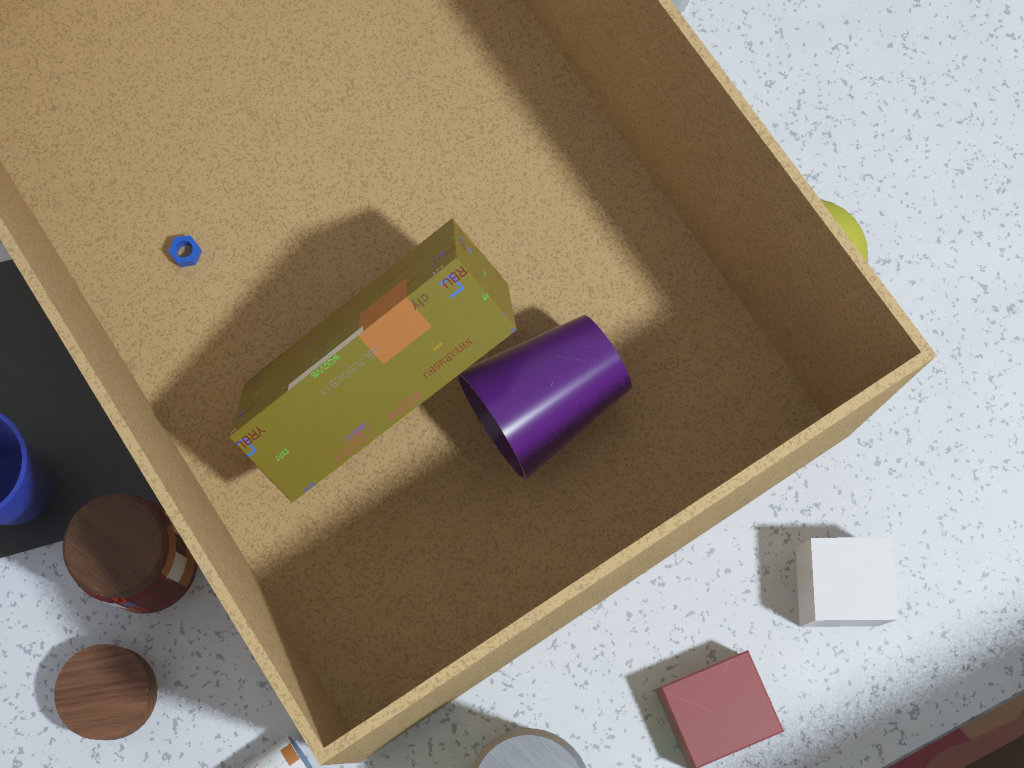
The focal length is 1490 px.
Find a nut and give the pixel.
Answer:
[181,243]

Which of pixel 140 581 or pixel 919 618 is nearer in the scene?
pixel 140 581

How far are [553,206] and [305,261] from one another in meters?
0.182

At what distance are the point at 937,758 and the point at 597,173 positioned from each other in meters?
0.844

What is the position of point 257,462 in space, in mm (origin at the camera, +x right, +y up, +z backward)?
(-160, -49, -934)

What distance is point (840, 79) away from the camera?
3.615 feet

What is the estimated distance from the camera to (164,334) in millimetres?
1049

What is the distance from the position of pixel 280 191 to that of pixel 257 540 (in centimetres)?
25.3

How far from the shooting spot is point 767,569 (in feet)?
3.328

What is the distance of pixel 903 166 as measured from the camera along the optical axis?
3.561ft

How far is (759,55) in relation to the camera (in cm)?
110.6

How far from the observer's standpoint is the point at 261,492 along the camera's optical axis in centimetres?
102.2

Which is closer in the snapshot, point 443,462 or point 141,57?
point 443,462

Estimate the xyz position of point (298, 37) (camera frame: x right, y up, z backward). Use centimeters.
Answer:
(-15.8, 25.7, -110.4)

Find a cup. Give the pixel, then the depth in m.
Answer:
(545, 391), 0.958 m

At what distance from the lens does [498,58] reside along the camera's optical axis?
1.101 metres

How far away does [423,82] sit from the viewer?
1096 mm

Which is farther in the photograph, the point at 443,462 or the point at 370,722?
the point at 443,462

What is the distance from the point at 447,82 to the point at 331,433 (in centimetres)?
31.0
